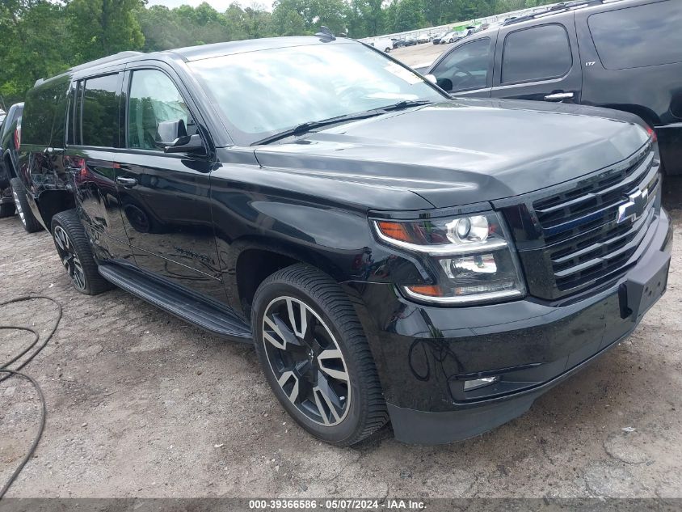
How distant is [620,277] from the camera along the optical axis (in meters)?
2.40

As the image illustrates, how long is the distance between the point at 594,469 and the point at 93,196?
369 centimetres

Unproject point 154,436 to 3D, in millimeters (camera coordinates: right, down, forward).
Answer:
(-990, 957, 3206)

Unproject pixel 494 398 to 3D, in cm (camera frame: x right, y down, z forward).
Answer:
(57, 53, 224)

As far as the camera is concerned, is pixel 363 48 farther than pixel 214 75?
Yes

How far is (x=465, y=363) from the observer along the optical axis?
2175 millimetres

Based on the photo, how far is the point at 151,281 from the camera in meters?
4.14

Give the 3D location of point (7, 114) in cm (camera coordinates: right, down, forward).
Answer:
(-488, -207, 884)

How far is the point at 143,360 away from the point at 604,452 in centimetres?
292

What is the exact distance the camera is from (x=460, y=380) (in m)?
2.21

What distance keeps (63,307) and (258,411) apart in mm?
2910

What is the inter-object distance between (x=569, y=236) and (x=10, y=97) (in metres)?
43.6

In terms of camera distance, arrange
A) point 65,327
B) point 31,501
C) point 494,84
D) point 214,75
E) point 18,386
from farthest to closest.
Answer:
point 494,84 > point 65,327 > point 18,386 > point 214,75 > point 31,501

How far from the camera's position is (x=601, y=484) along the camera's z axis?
2353 millimetres

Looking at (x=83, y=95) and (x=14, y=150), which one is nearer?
(x=83, y=95)

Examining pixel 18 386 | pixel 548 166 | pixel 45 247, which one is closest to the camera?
pixel 548 166

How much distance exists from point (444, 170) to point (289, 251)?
77 centimetres

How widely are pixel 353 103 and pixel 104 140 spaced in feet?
6.14

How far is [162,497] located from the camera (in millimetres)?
2709

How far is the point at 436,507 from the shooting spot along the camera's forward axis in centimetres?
239

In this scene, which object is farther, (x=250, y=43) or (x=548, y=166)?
(x=250, y=43)

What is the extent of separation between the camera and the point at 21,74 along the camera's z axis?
29651 millimetres

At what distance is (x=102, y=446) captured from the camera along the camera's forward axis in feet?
10.5
